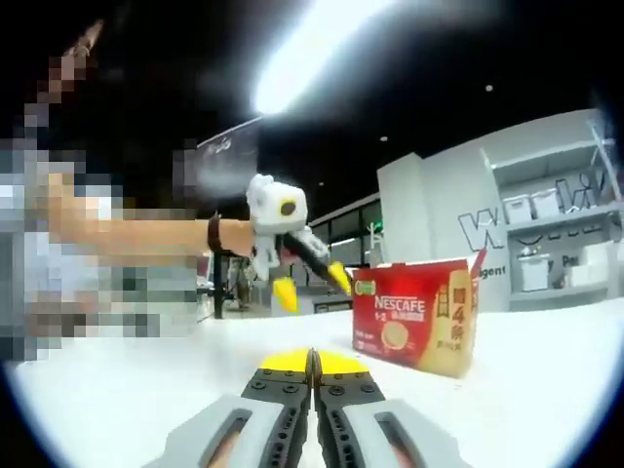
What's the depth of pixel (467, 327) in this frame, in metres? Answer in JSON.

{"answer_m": 0.180}

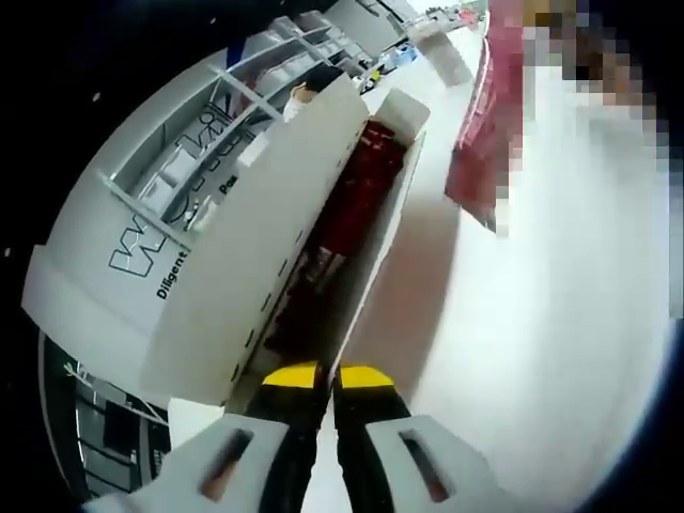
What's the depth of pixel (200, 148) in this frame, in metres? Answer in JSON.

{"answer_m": 1.978}

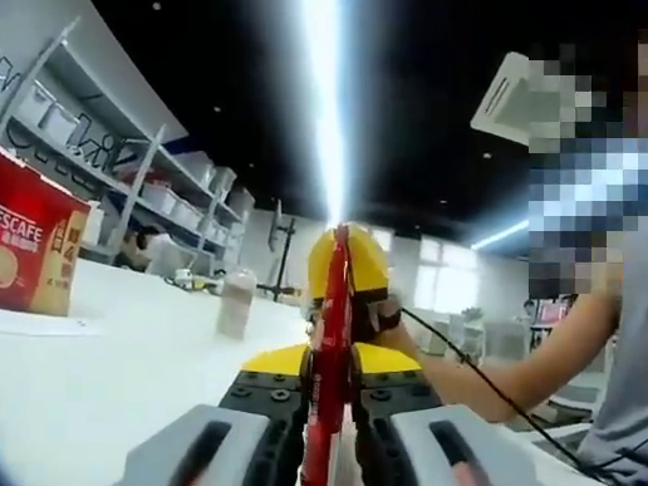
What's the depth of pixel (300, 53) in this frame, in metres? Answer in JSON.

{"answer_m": 1.730}

